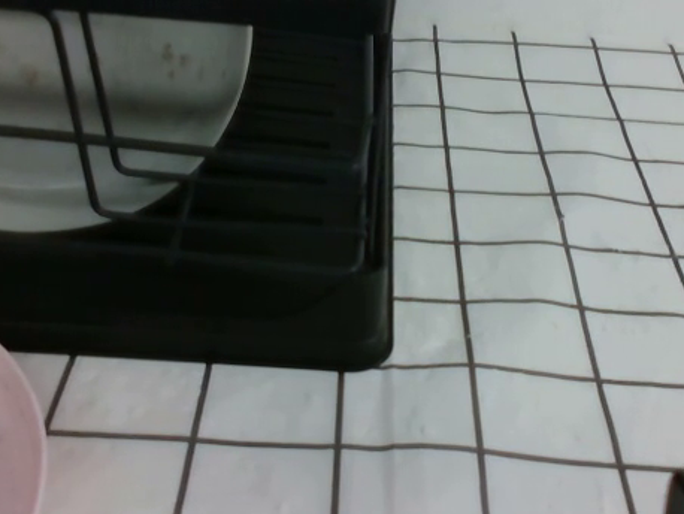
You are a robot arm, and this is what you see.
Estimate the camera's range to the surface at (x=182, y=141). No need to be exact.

36 centimeters

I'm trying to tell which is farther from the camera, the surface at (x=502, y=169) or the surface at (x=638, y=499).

the surface at (x=502, y=169)

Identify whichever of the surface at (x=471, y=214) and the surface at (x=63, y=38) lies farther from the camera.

the surface at (x=471, y=214)

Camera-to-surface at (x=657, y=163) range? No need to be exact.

49 centimeters

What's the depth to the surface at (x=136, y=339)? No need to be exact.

35 centimeters

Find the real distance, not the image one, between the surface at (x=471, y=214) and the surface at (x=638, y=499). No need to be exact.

17 centimeters

